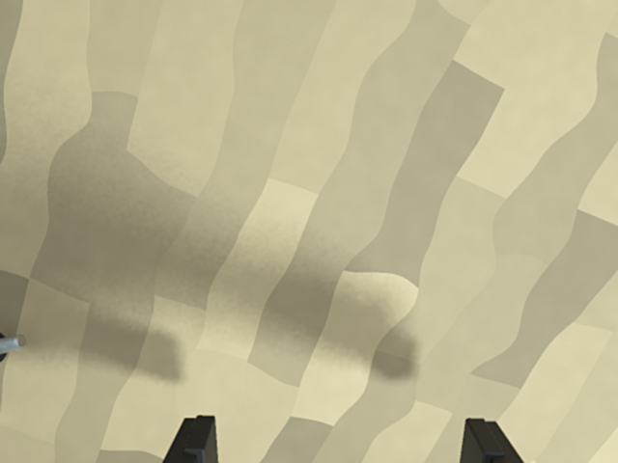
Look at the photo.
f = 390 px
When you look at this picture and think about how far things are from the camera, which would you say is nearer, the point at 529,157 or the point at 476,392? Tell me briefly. Should be the point at 529,157.
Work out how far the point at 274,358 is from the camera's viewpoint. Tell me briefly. It's 0.155 metres away.
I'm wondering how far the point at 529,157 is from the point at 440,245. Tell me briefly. Straight line: 0.042 metres.
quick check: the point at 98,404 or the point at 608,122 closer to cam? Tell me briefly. The point at 608,122 is closest.
